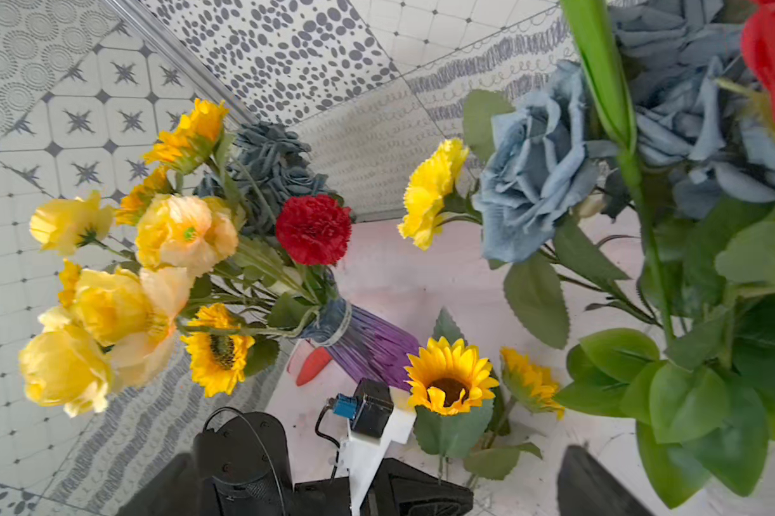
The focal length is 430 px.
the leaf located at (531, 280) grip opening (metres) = 0.027
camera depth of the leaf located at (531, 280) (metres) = 0.223
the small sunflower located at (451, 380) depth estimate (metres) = 0.333
